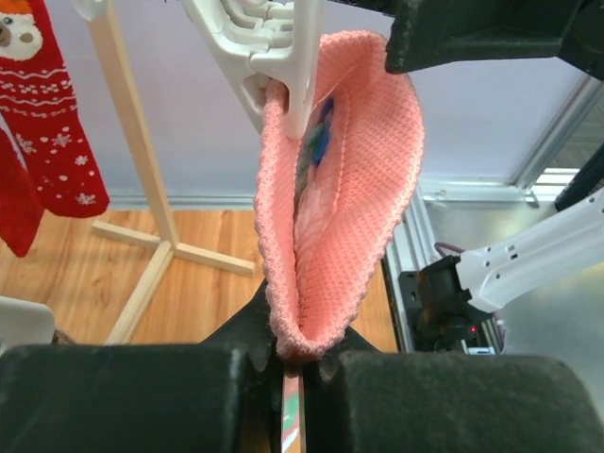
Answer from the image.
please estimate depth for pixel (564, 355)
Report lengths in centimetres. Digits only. 59
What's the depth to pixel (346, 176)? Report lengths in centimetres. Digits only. 10
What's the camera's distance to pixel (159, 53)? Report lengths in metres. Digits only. 0.56
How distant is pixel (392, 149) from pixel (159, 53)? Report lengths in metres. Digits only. 0.56
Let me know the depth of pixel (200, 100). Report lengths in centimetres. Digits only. 62
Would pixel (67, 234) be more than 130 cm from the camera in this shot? No.
